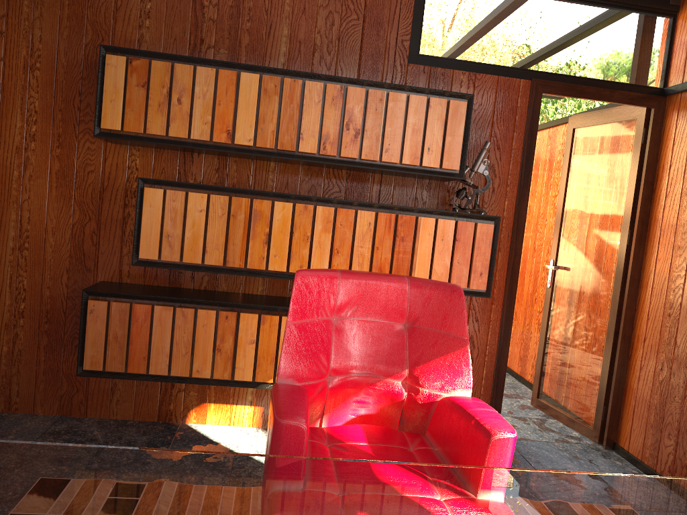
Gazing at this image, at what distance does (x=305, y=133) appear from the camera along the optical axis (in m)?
2.63

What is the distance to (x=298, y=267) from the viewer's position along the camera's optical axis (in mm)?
2685

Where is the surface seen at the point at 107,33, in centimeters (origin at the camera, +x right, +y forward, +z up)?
(-111, 280, 106)

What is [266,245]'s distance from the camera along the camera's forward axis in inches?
105

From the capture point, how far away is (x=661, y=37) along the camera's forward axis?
313cm

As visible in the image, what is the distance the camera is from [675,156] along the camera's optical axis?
119 inches

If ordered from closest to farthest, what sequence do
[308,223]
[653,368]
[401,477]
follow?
1. [401,477]
2. [308,223]
3. [653,368]

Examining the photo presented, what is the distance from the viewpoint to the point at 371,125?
2664mm

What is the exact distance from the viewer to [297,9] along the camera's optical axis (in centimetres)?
289

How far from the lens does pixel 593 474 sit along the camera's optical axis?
1312mm

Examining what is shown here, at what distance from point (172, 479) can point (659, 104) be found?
122 inches

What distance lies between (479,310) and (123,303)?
69.5 inches

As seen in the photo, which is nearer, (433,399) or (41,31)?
(433,399)

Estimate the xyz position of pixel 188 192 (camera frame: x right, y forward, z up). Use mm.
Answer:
(-686, 2629, 289)

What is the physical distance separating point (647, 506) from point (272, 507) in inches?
29.3

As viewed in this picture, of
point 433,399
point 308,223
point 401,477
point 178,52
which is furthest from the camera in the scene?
point 178,52

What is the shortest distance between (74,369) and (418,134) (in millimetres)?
2012

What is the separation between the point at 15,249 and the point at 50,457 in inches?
80.5

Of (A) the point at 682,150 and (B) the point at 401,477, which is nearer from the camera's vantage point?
(B) the point at 401,477

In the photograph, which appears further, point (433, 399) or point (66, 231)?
point (66, 231)

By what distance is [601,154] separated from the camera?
3520 millimetres

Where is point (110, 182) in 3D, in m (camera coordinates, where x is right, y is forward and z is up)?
(-1.12, 2.86, 0.36)

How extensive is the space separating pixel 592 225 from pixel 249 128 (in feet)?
7.05
